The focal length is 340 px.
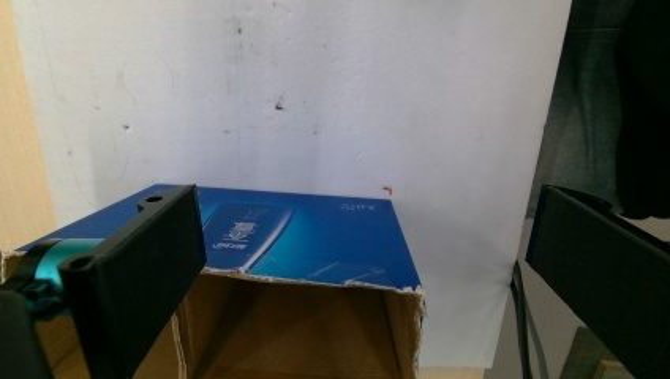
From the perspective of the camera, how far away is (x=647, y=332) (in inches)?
2.60

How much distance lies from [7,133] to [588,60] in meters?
0.624

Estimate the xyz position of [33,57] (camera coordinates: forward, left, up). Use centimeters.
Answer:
(32.0, 28.3, 12.4)

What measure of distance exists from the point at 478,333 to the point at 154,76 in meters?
0.442

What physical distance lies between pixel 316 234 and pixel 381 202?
10.7cm

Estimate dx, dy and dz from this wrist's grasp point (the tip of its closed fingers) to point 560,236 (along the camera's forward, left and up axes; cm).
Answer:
(-2.5, -4.9, -0.5)

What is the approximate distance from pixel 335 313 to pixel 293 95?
20.8 centimetres

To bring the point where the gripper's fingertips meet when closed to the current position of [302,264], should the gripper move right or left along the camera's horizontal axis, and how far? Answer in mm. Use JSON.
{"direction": "left", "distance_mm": 30}

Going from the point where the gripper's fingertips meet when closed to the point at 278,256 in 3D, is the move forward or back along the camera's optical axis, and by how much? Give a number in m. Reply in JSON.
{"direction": "forward", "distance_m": 0.107}

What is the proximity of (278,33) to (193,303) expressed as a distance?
0.779ft

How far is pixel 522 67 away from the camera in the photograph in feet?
1.030

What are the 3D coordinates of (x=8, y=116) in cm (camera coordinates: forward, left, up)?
(33.7, 32.3, 7.3)

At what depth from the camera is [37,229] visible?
37.2 centimetres

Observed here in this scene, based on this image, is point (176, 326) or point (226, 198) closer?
point (176, 326)

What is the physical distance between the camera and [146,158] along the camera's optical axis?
0.345 m

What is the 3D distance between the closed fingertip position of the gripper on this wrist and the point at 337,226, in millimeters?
164

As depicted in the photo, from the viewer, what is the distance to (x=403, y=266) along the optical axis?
0.220 metres

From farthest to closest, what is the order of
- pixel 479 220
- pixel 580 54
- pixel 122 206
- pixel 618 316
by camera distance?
pixel 580 54 → pixel 479 220 → pixel 122 206 → pixel 618 316

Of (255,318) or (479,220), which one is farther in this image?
(479,220)

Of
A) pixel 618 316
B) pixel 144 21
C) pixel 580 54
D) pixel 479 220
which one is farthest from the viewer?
pixel 580 54

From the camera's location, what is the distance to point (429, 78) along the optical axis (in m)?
0.318

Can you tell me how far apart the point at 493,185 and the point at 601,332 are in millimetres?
291

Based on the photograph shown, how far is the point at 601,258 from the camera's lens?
0.076 m

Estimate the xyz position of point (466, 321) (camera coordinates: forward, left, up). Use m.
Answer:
(0.393, -0.151, -0.152)

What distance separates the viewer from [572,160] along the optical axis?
0.410m

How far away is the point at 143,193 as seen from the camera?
1.053ft

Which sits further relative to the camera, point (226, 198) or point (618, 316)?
point (226, 198)
